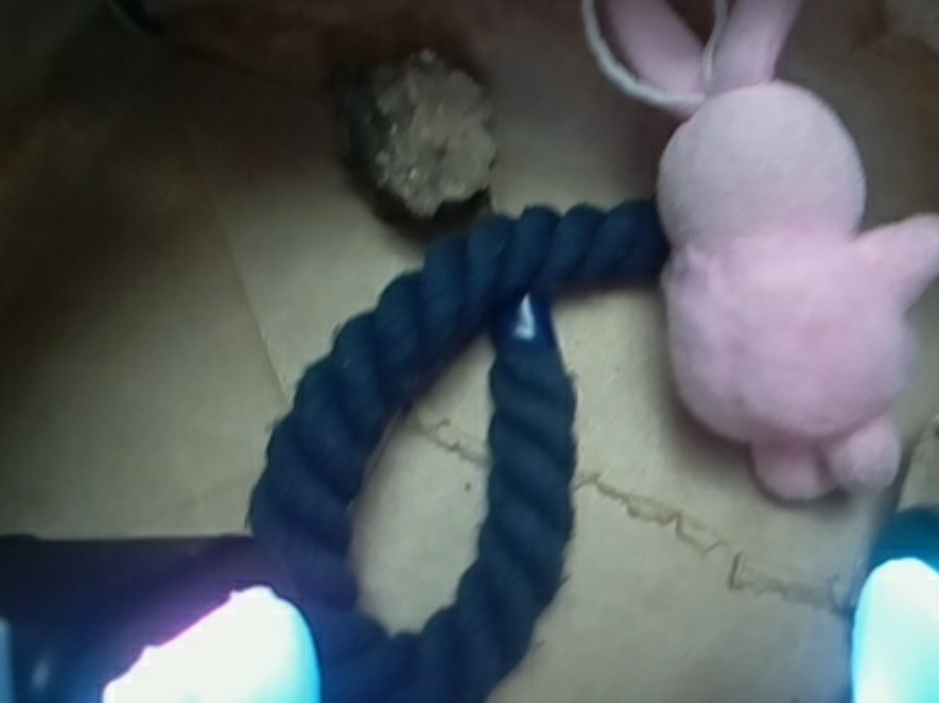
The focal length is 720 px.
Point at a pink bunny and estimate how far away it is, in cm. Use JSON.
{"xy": [790, 340], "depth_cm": 11.2}
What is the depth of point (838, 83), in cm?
14.5
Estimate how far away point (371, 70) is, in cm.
13.2
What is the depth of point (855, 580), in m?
0.136
